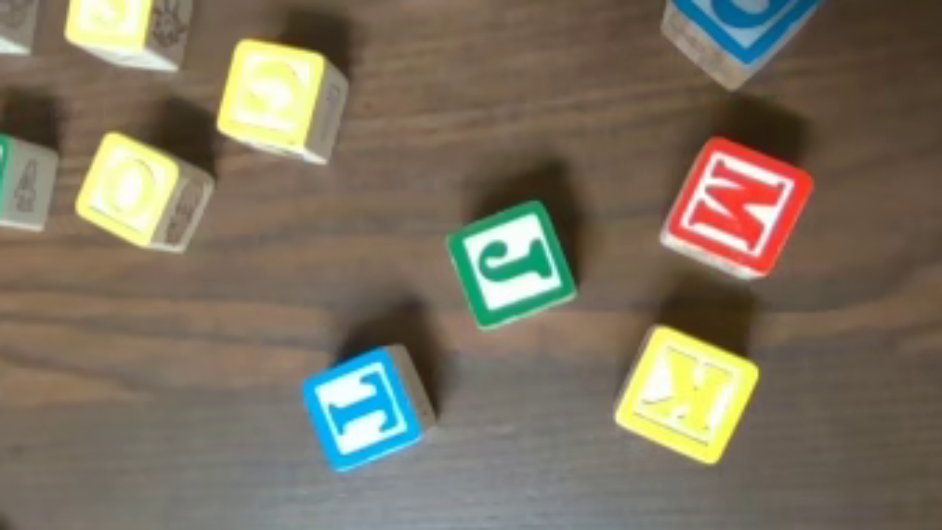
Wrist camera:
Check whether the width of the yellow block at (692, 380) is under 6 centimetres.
yes

